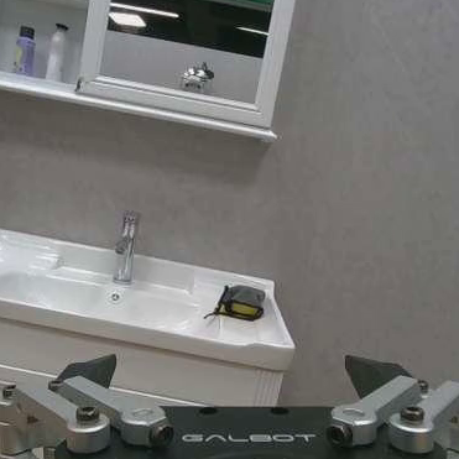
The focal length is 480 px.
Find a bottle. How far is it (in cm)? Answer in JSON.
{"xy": [58, 40], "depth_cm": 121.6}
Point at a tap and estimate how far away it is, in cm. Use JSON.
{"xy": [124, 249], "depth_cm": 125.3}
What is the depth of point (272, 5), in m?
1.153
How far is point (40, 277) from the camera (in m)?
1.224
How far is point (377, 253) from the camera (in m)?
1.321
